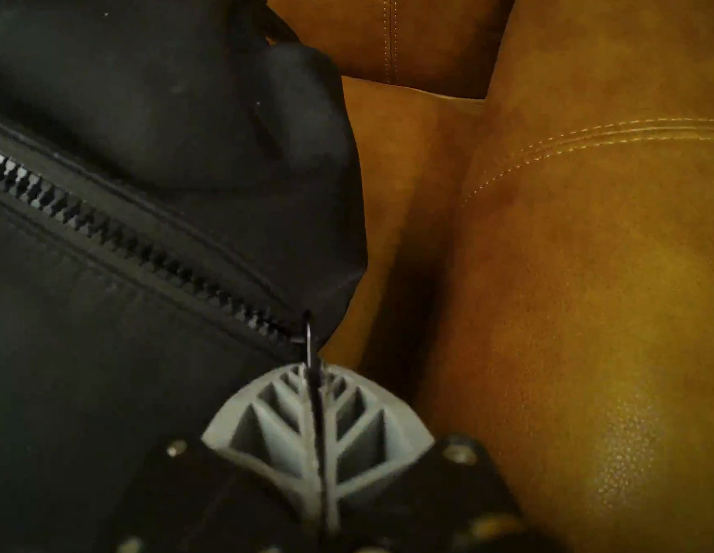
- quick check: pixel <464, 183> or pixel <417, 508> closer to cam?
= pixel <417, 508>
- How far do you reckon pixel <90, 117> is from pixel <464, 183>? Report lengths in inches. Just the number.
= 8.8
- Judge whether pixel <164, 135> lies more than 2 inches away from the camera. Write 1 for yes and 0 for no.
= 1
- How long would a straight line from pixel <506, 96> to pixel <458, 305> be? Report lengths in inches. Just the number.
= 5.6
